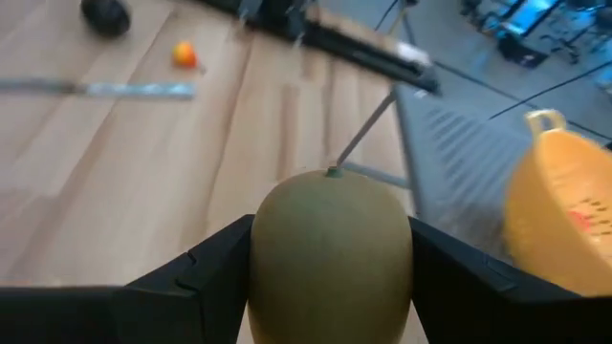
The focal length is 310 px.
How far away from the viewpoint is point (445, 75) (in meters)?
2.832

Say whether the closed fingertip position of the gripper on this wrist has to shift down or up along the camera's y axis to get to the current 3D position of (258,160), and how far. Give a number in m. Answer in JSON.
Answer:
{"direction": "up", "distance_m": 0.036}

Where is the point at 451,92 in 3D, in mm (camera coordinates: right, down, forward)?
(1302, -714, 2698)

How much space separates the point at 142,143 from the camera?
0.356m

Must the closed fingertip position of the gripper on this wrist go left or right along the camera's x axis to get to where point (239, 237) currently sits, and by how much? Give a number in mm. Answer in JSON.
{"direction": "left", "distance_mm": 28}

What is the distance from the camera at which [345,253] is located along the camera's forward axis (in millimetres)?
78

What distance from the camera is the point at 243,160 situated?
39.8 centimetres

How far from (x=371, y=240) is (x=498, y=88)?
3.742 metres

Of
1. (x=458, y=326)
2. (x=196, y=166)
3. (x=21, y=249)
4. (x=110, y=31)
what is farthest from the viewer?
(x=110, y=31)

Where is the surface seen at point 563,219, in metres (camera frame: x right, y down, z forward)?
(0.162, 0.028, 0.190)

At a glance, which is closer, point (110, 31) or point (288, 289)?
point (288, 289)

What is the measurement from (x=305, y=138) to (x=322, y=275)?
0.393 metres

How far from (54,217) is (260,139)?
23.9cm

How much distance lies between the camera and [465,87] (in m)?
2.845

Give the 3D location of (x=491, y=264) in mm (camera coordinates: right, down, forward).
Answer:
(43, 21, 70)

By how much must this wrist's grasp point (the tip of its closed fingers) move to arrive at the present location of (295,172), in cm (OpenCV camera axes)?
(-2.0, -2.0, 31.0)

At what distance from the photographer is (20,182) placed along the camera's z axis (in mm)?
286

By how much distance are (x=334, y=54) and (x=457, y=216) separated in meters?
0.458

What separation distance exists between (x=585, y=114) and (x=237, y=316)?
4.877 meters

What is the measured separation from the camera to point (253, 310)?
8.9 cm

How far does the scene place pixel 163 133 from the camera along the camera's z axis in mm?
374

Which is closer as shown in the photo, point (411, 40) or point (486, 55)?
point (411, 40)

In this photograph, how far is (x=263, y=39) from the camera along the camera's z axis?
565mm

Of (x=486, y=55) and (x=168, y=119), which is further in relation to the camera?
(x=486, y=55)

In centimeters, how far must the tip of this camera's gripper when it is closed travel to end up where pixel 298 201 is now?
2.8

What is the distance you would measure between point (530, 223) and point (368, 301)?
0.192 m

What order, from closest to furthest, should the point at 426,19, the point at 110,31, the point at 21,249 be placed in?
the point at 21,249, the point at 110,31, the point at 426,19
